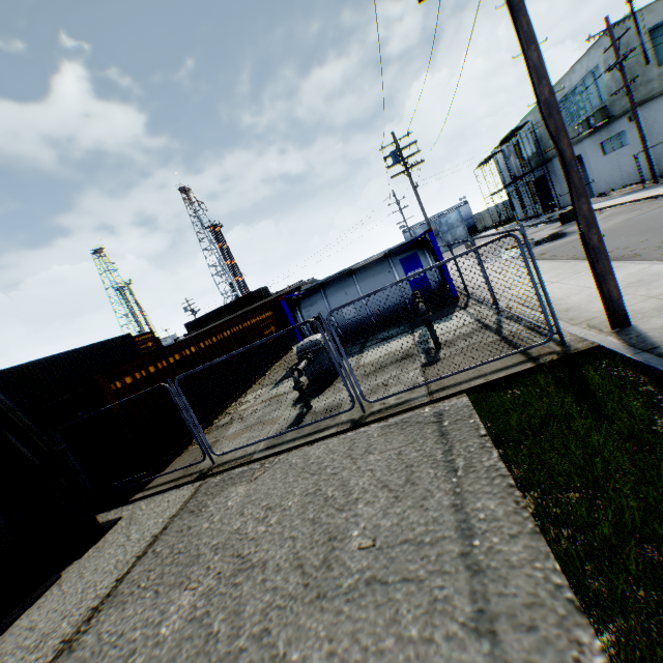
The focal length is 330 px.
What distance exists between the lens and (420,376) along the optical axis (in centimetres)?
724

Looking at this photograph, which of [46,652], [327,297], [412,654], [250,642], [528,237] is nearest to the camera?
[412,654]

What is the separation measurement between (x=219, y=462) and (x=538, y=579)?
273 inches

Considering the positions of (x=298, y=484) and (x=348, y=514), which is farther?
(x=298, y=484)

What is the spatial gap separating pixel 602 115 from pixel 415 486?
3201 centimetres

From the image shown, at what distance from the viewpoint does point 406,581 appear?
7.66 ft

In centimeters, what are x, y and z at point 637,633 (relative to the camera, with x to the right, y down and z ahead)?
(175, 173, 189)

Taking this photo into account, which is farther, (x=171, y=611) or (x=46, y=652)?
(x=46, y=652)

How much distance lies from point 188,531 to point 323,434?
2894 mm

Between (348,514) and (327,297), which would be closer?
(348,514)

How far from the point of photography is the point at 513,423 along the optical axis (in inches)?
170

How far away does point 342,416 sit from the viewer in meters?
6.98

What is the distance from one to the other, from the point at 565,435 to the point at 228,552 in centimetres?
393

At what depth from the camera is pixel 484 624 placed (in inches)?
74.4

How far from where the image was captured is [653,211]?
13.9 m

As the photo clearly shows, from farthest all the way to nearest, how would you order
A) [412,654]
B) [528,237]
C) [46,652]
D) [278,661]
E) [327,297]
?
[528,237] > [327,297] > [46,652] > [278,661] > [412,654]

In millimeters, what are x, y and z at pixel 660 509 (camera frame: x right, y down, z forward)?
(2508, 1354, 2527)

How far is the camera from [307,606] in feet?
8.16

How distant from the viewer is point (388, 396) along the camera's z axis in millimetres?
6496

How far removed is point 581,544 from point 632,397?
2.41m

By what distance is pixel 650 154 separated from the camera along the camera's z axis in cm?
2188

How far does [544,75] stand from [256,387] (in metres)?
12.6

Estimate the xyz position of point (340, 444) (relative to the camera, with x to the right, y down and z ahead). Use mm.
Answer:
(125, 1611, 4707)
